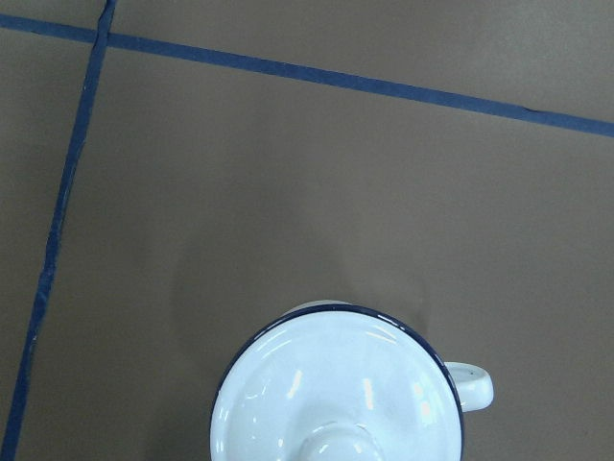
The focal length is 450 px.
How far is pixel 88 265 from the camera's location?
0.985 feet

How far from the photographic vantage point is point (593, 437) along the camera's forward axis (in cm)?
29.2

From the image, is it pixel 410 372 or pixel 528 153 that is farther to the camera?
pixel 528 153

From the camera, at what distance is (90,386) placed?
0.969ft

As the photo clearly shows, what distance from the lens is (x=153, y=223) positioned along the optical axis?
0.989ft

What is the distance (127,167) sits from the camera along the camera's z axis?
0.30 metres

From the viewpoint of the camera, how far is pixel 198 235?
0.30 metres

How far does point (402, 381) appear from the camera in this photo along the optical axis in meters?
0.19

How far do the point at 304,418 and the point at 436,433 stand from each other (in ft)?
0.19

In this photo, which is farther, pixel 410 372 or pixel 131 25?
pixel 131 25

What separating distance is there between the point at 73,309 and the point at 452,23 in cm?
32.4

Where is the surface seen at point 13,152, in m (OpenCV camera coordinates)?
(-0.201, -0.055, 0.305)

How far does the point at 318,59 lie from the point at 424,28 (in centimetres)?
7.6

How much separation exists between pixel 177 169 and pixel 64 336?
0.14 metres

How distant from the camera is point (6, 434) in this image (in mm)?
291

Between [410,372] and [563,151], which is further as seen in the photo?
[563,151]

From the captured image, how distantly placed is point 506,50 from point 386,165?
116mm

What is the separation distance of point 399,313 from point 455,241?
0.06 m

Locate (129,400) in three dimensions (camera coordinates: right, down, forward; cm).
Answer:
(-11.7, 11.1, 29.5)

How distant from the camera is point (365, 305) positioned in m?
0.30

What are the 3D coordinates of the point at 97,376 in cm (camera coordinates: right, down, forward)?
(-13.9, 9.5, 29.6)
